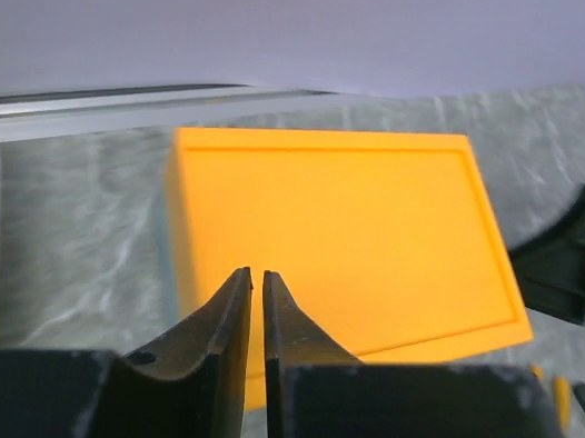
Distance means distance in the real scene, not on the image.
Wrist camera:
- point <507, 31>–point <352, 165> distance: 35.8 centimeters
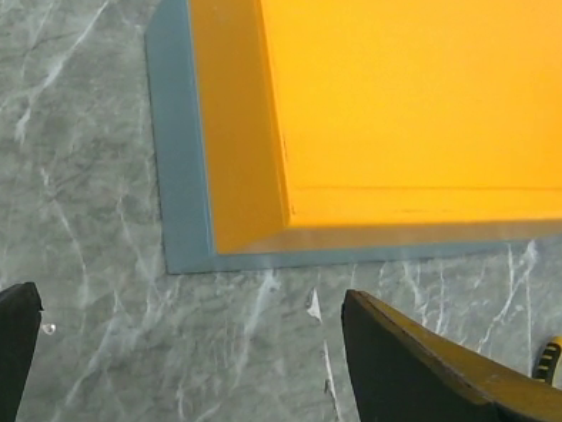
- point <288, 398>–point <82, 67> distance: 25.0 centimeters
